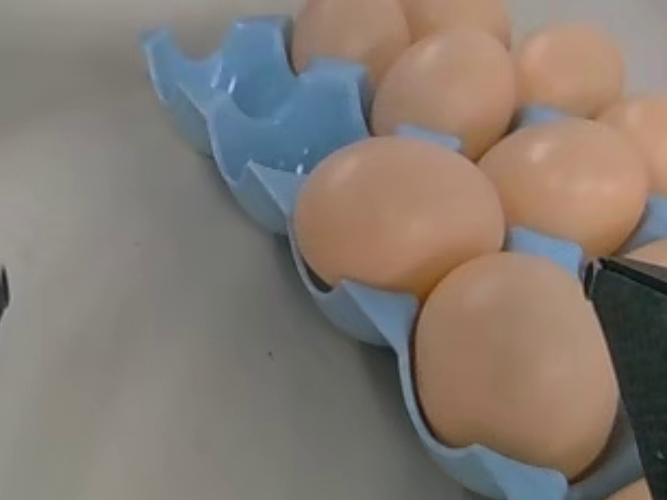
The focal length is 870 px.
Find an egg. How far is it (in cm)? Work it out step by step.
Location: (394, 209)
Edge pixels: (297, 200), (502, 230)
Span in pixels = √((502 − 297)² + (230 − 200)²) = 207 px
Actual span ≈ 4.8 cm
Depth = focal length × actual span ÷ span in pixels = 870 × 4.8 ÷ 207 = 20.2 cm
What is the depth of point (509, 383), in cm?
16.6
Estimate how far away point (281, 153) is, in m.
0.26
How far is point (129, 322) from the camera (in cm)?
21.4
